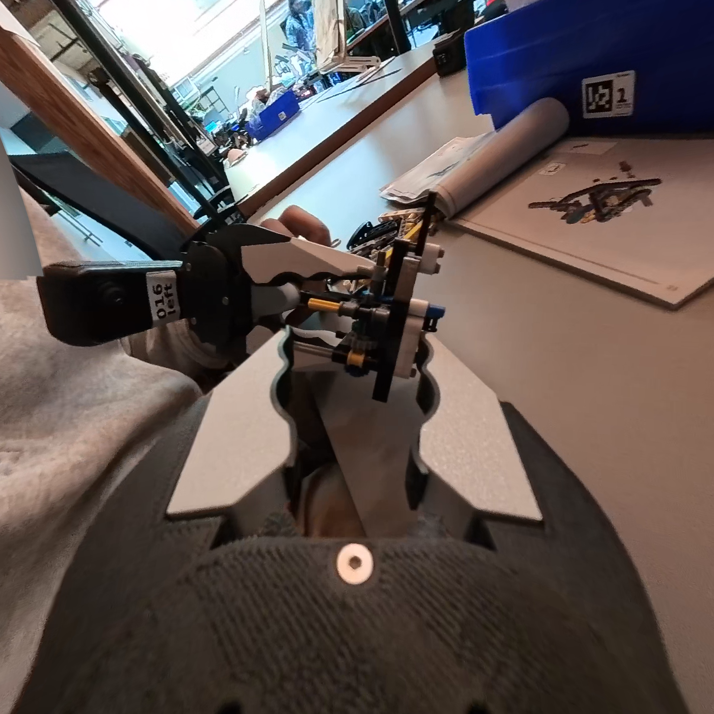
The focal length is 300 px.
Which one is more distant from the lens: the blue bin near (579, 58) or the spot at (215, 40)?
the spot at (215, 40)
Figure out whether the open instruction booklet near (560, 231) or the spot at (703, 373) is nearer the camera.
the spot at (703, 373)
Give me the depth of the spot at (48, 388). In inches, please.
6.9 inches
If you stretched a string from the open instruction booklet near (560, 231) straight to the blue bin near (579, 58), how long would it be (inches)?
5.9 inches
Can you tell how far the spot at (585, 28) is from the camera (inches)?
8.6 inches
